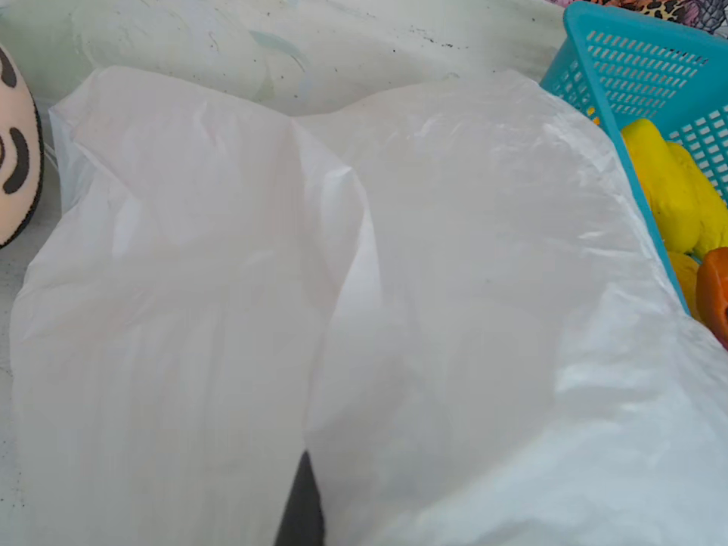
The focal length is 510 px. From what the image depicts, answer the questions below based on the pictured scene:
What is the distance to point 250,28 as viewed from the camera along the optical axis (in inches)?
16.03

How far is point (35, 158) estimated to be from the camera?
0.248 meters

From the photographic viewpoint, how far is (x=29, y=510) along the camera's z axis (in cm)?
25.1

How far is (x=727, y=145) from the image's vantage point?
0.547 metres

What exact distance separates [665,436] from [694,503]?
0.011 metres

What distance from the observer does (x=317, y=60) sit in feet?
1.403

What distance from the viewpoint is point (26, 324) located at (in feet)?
0.793

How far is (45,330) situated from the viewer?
24.2cm

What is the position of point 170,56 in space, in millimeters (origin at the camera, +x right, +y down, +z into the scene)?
(-150, -156, 365)

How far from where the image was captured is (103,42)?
346 mm

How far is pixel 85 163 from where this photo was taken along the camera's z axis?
0.881 feet

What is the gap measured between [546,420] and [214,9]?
1.340 ft

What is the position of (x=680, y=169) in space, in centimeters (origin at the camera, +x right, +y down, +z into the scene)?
(32.0, -10.2, 52.8)

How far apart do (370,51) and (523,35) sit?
204 mm

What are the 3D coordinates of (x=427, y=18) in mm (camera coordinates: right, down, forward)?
(65, -247, 501)
